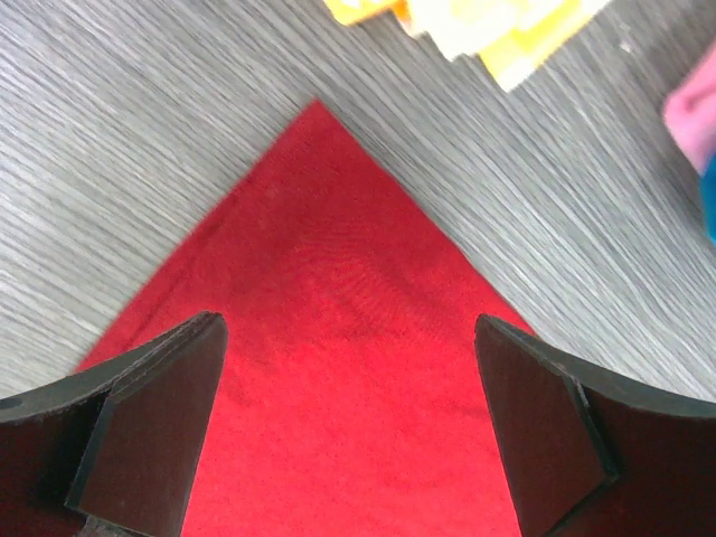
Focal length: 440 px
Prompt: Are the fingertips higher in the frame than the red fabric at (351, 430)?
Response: yes

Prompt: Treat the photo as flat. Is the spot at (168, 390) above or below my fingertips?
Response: below

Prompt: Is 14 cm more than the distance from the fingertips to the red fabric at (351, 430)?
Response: yes

